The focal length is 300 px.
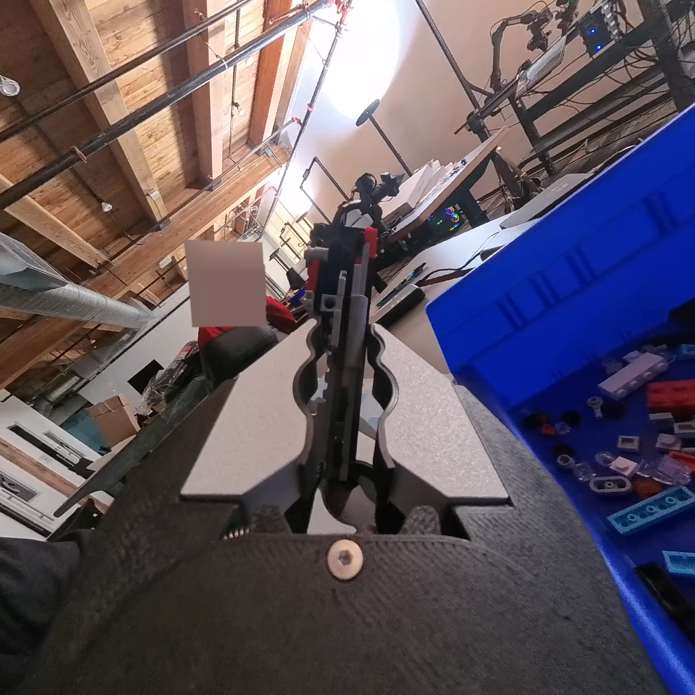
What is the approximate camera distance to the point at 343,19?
351.2 cm

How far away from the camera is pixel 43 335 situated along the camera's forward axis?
4.57m

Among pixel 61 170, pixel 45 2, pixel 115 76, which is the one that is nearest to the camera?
pixel 45 2

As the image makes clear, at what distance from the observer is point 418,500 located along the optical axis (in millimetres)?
67

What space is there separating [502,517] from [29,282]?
3.83 m

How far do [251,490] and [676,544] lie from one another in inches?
6.65

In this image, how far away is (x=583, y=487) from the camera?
0.16m

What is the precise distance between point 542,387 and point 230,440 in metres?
0.22

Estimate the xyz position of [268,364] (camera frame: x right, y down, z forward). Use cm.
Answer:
(-2.6, 0.6, 10.2)

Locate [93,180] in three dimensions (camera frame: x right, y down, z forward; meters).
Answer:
(-3.143, -2.053, 3.768)

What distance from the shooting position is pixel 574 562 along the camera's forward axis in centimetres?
5.4

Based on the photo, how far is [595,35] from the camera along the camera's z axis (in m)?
1.68

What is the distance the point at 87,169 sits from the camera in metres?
3.56

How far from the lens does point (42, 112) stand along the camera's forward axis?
2.10 meters

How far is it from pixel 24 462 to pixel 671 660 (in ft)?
24.06

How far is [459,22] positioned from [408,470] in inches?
175.23

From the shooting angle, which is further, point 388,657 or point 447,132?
point 447,132

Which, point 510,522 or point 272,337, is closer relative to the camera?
point 510,522

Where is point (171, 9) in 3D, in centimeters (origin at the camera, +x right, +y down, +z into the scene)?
(-160.7, -307.9, 281.1)

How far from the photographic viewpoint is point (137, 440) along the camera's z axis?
1658mm

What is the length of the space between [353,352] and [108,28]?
4061 mm

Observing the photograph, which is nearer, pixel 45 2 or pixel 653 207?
pixel 653 207

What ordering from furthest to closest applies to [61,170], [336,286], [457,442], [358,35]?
[358,35] → [61,170] → [336,286] → [457,442]
